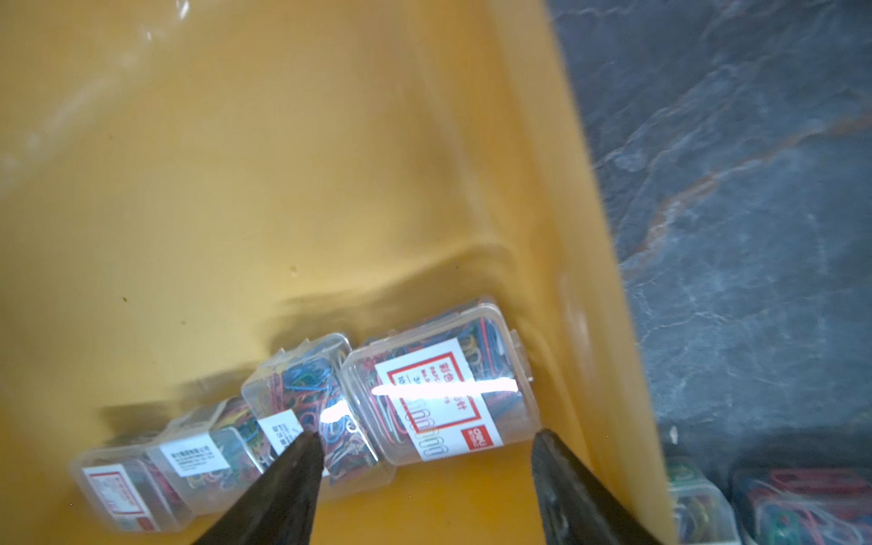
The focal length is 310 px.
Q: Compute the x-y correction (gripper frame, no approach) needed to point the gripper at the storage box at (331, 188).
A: It's 41 mm to the left and 60 mm up.
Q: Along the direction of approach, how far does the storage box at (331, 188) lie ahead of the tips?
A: Around 66 mm forward.
